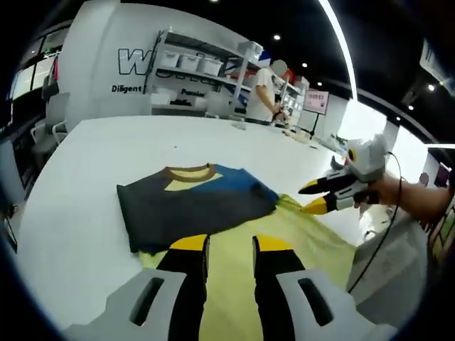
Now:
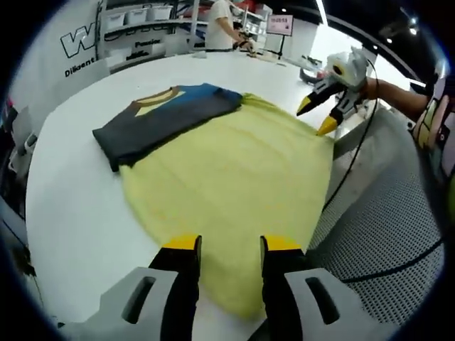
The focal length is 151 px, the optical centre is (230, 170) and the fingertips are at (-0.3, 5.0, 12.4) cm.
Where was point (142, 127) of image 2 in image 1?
[170, 210]
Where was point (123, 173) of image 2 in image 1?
[142, 260]
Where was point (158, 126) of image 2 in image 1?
[187, 215]
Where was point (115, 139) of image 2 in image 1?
[140, 215]
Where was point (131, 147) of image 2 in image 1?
[156, 234]
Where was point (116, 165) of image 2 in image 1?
[136, 248]
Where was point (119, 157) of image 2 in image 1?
[141, 245]
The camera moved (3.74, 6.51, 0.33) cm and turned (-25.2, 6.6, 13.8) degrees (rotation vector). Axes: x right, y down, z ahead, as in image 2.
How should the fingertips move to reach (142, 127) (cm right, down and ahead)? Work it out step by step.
In image 1: (170, 210)
Lens distortion: too large to triangulate
Depth by eye ≈ 22.4 cm
Right of the camera ≈ -15.4 cm
Down from the camera ≈ -7.5 cm
Offset = (right, down, depth) - fingertips = (-15.4, -7.5, 22.4) - (-0.3, 5.0, 12.4) = (-15.1, -12.5, 10.0) cm
Between the fingers? no
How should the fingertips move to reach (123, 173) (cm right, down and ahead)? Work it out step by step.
In image 1: (142, 260)
Lens distortion: too large to triangulate
Depth by eye ≈ 16.3 cm
Right of the camera ≈ -14.2 cm
Down from the camera ≈ 0.4 cm
Offset = (right, down, depth) - fingertips = (-14.2, 0.4, 16.3) - (-0.3, 5.0, 12.4) = (-13.9, -4.6, 3.9) cm
Between the fingers? no
